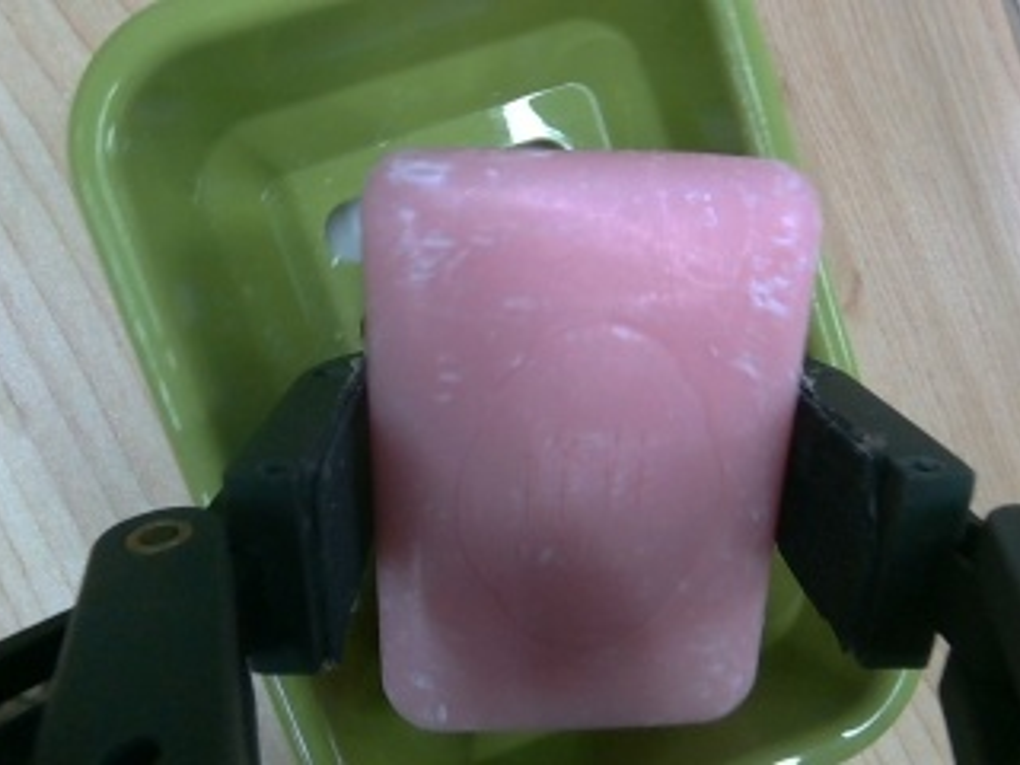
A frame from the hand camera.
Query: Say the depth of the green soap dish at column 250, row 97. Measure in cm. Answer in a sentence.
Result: Along the camera's viewing axis, the green soap dish at column 250, row 97 is 9.8 cm out.
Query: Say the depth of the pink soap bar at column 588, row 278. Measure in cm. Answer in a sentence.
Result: Along the camera's viewing axis, the pink soap bar at column 588, row 278 is 6.4 cm out.
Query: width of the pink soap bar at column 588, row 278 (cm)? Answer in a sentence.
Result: The true width of the pink soap bar at column 588, row 278 is 4.2 cm.
